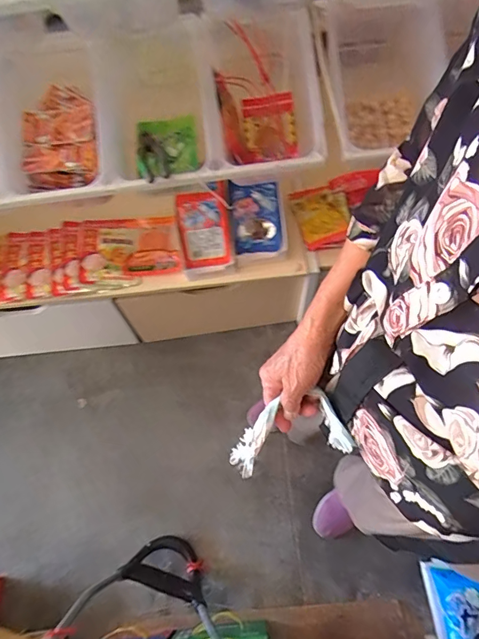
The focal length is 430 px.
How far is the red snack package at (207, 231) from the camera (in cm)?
101.5
